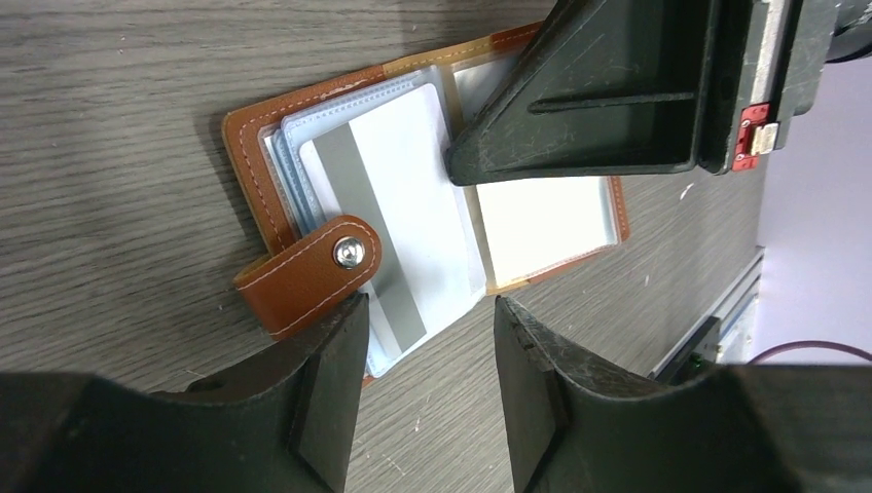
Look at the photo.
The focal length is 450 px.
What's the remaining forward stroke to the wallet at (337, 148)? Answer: 26 mm
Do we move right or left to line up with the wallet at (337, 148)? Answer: left
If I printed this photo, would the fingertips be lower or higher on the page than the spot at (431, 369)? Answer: higher
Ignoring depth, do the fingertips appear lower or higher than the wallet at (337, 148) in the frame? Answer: lower
